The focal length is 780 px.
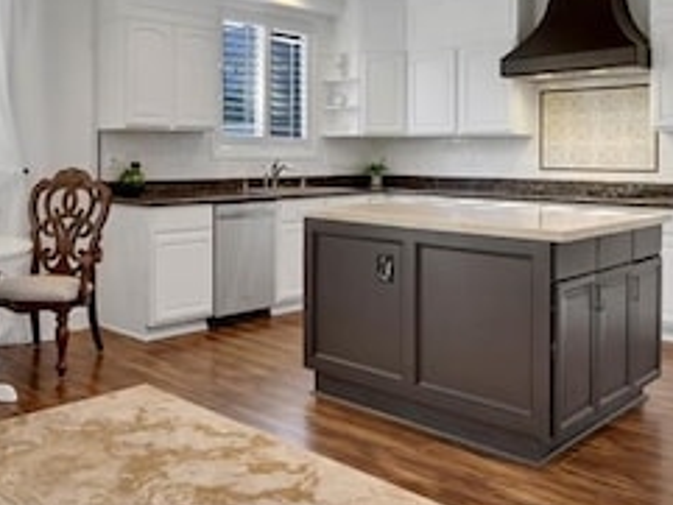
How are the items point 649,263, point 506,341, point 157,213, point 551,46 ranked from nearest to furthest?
point 506,341, point 649,263, point 157,213, point 551,46

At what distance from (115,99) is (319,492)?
3.05 m

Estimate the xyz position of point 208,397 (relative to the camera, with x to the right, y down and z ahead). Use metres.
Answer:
(-0.66, 0.71, 3.98)

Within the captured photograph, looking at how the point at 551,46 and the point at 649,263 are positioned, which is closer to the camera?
the point at 649,263

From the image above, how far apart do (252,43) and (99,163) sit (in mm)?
1972

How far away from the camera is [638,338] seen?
4075 mm

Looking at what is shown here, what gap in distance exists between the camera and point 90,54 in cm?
499

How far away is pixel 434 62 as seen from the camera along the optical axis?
6.70 m

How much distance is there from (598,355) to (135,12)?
3371 mm

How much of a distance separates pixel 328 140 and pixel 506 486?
4.51m

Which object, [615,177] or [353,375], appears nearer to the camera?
[353,375]

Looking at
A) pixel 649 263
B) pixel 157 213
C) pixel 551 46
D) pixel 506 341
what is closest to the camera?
pixel 506 341

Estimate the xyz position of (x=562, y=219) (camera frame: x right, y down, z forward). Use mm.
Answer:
(987, -177, 3808)

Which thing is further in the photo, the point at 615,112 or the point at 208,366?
the point at 615,112

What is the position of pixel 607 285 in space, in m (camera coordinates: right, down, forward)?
(1.13, 0.12, 3.72)

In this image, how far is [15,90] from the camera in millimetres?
4554

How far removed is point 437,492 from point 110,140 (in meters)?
3.35

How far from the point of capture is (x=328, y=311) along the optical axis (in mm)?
3970

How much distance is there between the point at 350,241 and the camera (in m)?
3.85

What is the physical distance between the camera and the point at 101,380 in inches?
163

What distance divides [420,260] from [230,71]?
10.8 ft

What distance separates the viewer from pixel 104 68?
4.97 m

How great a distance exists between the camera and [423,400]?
3677 mm
